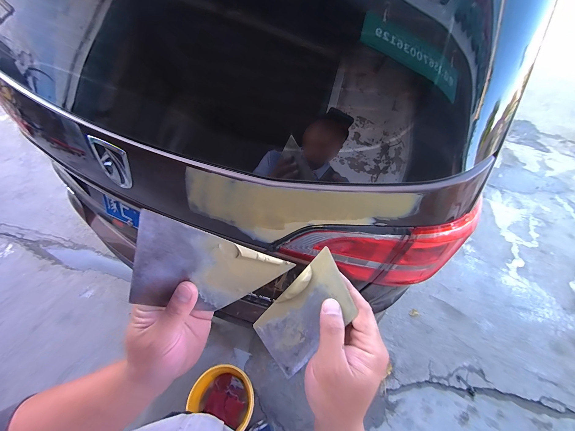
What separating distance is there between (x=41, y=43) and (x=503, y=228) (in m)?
3.004

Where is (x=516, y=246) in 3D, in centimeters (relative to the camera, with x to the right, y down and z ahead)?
(182.3, 25.0, 194.1)

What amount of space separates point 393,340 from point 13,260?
2.419 m

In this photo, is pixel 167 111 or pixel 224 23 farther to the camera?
pixel 167 111

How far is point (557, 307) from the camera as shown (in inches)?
64.11

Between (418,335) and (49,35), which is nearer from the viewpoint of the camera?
(49,35)

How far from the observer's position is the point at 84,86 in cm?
90.6

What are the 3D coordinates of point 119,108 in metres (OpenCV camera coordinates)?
(-0.696, -0.444, 1.011)

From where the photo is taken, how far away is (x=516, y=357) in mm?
1409

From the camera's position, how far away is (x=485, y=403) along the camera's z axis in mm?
1262

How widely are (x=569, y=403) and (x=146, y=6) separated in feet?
8.851

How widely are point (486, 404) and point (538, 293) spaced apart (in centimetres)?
93.0

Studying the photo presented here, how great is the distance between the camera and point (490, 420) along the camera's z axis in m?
1.214

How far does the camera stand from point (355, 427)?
223 millimetres

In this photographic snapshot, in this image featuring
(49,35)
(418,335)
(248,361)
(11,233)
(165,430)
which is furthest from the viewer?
(11,233)

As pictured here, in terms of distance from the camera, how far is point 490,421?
3.980 ft

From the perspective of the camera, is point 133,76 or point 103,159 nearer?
point 103,159

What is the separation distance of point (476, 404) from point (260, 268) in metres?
1.684

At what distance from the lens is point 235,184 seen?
0.469 metres

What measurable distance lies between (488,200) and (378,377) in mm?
2694

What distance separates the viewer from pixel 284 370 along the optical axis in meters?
0.287

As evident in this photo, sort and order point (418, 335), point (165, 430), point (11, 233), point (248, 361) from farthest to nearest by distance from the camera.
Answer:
point (11, 233), point (418, 335), point (248, 361), point (165, 430)

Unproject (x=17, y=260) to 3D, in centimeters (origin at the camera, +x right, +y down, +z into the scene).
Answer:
(-172.9, 28.9, 156.1)
